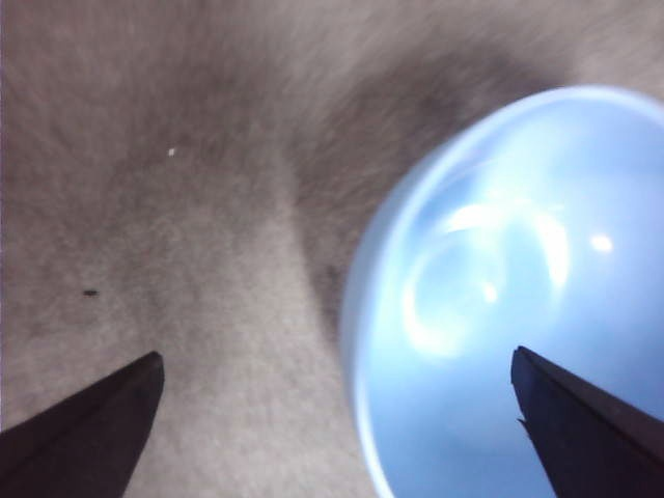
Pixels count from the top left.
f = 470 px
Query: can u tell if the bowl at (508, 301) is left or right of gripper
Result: Right
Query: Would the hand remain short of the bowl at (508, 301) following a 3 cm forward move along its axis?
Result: Yes
